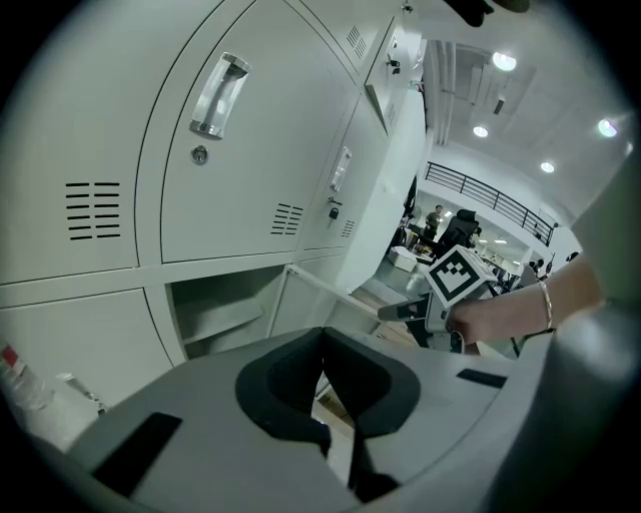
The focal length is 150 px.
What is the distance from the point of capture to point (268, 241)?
0.29 metres

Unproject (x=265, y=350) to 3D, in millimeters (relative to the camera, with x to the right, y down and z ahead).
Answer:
(-29, 51, 70)

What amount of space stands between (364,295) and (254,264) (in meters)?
0.85

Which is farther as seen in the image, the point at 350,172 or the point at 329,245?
the point at 329,245

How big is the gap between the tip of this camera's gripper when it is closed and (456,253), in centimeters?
19.2

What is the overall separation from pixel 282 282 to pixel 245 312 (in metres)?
0.19

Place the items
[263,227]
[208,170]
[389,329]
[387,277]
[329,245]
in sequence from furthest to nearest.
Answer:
[387,277]
[389,329]
[329,245]
[263,227]
[208,170]

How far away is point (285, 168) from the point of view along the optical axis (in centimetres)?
23.8

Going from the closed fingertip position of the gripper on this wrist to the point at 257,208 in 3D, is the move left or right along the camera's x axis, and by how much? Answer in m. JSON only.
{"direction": "left", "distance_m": 0.113}

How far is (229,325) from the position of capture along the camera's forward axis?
375 millimetres

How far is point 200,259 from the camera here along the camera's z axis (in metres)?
0.19

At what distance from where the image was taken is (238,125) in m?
0.15

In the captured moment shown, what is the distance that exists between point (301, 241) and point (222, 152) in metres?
0.25

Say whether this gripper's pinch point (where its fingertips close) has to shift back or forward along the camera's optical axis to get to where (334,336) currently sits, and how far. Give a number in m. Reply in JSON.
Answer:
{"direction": "back", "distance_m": 0.020}

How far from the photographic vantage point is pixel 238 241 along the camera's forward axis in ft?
0.77

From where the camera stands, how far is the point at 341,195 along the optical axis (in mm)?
410

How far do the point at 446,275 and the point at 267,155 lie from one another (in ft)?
1.02

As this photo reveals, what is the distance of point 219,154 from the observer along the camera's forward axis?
15.0 cm

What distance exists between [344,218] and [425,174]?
5.96 m

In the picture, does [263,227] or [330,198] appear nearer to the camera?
[263,227]

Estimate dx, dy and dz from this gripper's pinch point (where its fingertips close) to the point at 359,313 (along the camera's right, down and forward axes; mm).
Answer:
(74, 72, 199)

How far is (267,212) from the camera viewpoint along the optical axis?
25.6 cm

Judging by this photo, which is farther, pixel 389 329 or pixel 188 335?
pixel 389 329

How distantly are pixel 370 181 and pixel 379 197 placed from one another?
4.09 inches

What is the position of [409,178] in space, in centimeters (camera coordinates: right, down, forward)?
(54.1, -47.1, 79.0)

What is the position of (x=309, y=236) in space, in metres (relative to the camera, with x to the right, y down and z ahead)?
(-0.028, -0.048, 0.386)

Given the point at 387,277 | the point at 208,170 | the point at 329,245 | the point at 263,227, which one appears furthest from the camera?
the point at 387,277
